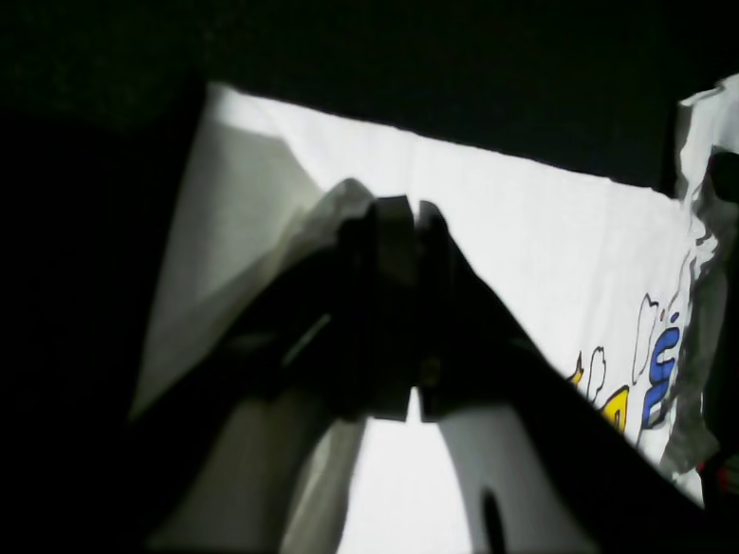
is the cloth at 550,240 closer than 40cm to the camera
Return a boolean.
true
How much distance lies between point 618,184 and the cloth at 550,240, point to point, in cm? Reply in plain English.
Going straight from point 618,184 to the cloth at 550,240 covers 8.4cm.
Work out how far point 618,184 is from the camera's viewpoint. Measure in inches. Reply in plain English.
Point 618,184 sits 11.1in from the camera.
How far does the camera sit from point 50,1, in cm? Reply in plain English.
In this image, the depth of point 50,1 is roughly 8.6cm.
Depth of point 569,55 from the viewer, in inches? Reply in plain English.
The distance between the lens and point 569,55 is 8.7in.
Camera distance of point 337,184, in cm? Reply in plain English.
The camera sees point 337,184 at a depth of 13.6cm.
